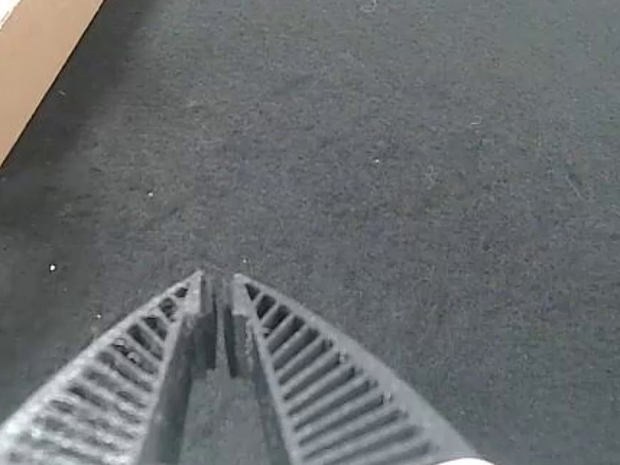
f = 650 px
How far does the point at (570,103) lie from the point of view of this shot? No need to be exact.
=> 30 centimeters.
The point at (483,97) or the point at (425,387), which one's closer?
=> The point at (425,387).
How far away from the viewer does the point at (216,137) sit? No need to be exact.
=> 27 centimeters.
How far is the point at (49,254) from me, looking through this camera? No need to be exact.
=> 23 centimeters.
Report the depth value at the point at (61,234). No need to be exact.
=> 24 centimeters.
